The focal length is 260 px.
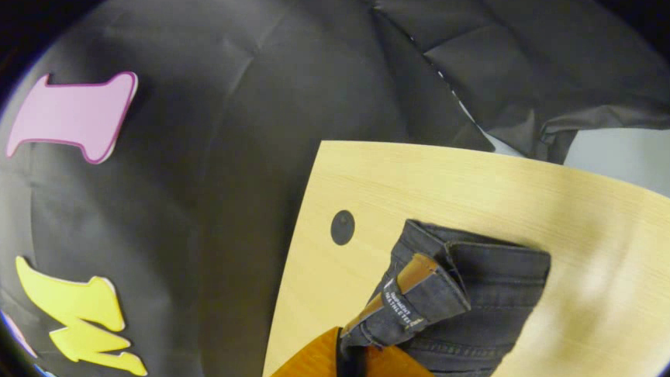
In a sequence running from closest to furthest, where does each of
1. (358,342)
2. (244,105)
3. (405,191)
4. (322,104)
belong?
1. (358,342)
2. (405,191)
3. (244,105)
4. (322,104)

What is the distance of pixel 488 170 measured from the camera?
0.699 ft

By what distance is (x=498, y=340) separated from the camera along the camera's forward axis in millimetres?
140

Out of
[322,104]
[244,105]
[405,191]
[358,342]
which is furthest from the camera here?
[322,104]

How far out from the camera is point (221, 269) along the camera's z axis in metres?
0.401

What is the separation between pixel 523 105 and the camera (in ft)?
1.991

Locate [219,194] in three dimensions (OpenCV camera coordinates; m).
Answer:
(-0.195, 0.005, 0.392)

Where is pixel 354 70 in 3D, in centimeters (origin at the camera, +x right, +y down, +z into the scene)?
(3.6, -27.4, 45.5)

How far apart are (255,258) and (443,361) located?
1.271ft

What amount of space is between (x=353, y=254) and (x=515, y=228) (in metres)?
0.231

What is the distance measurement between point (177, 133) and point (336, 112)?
0.971 feet

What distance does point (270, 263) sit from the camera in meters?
0.466

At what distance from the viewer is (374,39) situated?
1.475 ft

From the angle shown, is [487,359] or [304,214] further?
[304,214]

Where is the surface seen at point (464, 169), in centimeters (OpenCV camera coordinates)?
(13.5, -2.7, 23.7)

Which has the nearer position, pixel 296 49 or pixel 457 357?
pixel 457 357

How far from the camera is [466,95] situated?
0.666 m

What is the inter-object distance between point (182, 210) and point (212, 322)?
10.33 inches

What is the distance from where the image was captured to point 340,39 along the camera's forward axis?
0.421 metres

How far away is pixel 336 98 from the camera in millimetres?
463

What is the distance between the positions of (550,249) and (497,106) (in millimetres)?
733

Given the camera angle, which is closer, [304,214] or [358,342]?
[358,342]

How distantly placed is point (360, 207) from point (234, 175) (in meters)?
0.222
